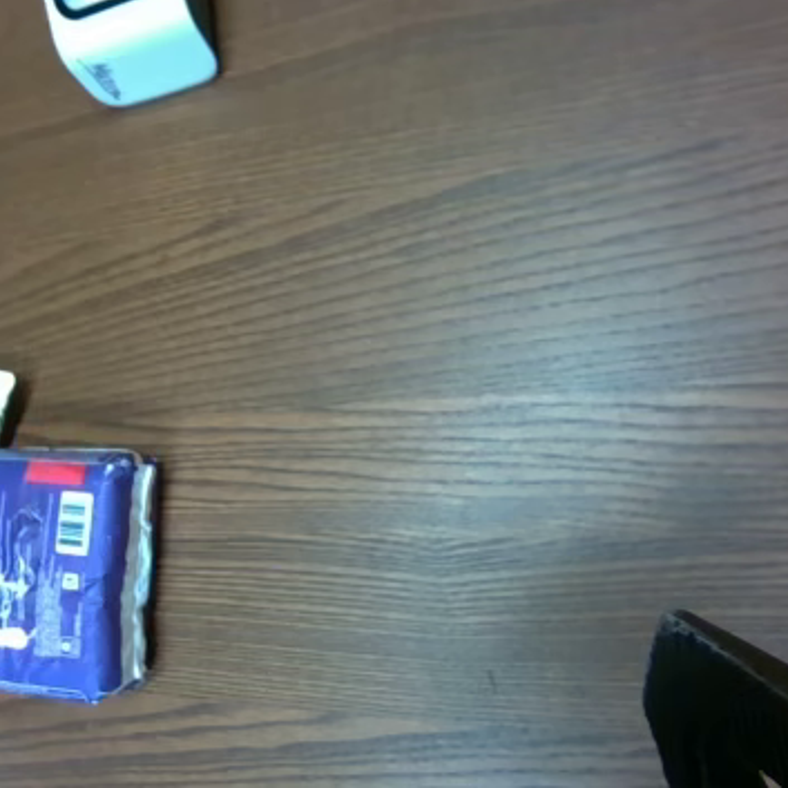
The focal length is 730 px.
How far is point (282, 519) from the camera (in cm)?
40.9
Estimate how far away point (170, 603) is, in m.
0.426
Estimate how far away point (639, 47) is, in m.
0.377
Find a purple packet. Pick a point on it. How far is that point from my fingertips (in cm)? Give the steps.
Where the fingertips would meet: at (291, 649), depth ≈ 9.5 cm
Purple packet: at (39, 574), depth ≈ 39.5 cm
Ahead = object depth − fingertip depth = 39.5 − 9.5 = 30.0 cm
Right of the fingertips ≈ -13.9 cm
Down from the fingertips ≈ 7.0 cm
Total distance = √(ahead² + right² + down²) = √(30.0² + (-13.9)² + 7.0²) = 33.8 cm
